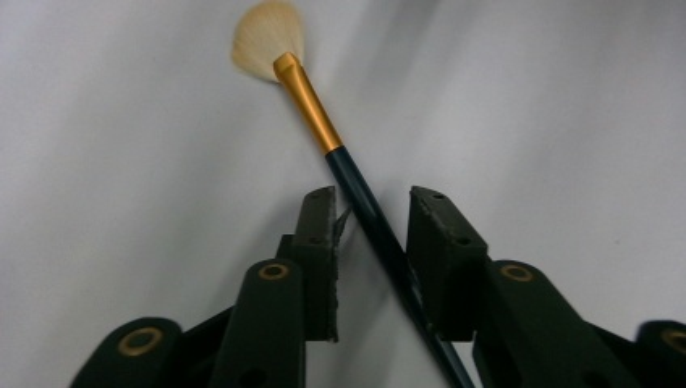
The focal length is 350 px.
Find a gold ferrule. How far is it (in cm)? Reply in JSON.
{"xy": [288, 70], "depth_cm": 11.2}
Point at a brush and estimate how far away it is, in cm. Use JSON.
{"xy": [267, 52], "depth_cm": 11.3}
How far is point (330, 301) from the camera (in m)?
0.07
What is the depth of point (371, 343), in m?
0.11
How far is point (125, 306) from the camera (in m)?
0.10
